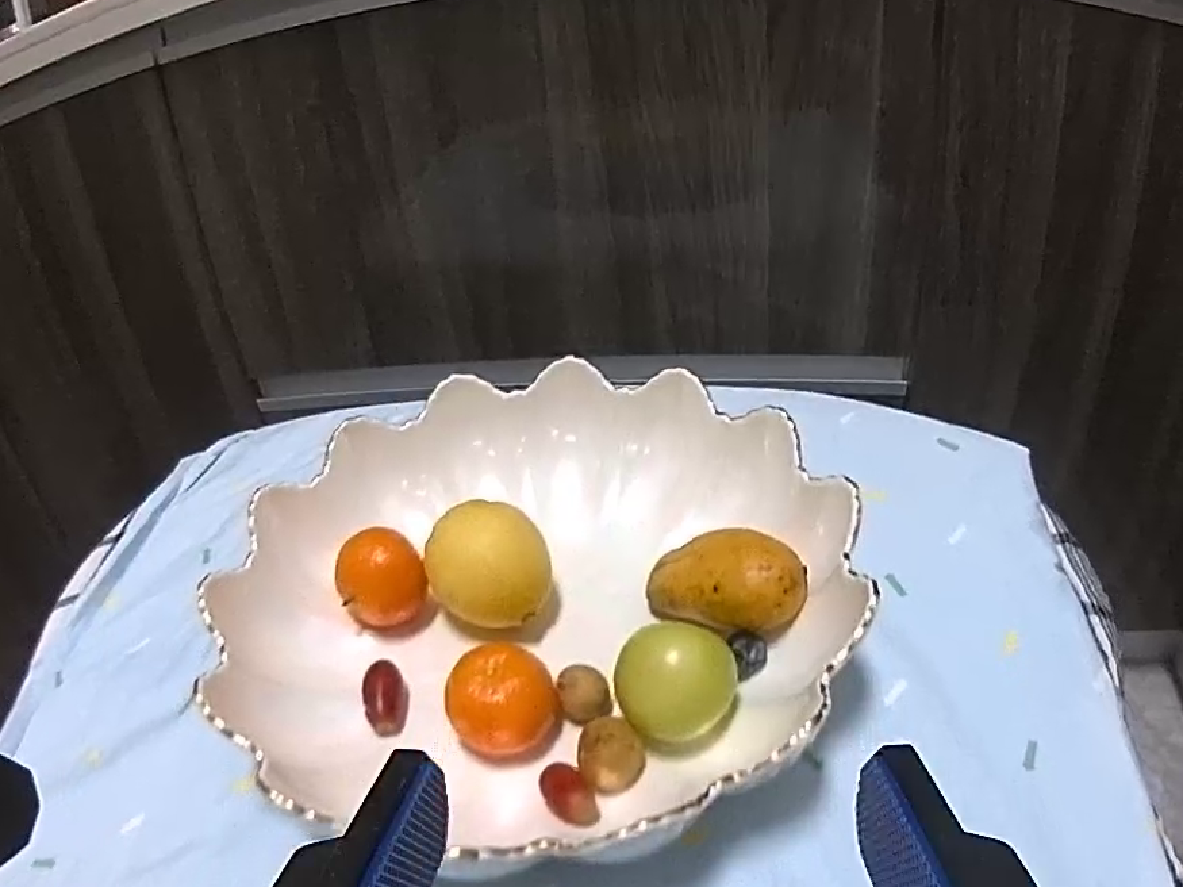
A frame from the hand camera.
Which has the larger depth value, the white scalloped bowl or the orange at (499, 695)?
The white scalloped bowl is the more distant one.
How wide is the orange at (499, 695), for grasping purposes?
Something like 44 mm.
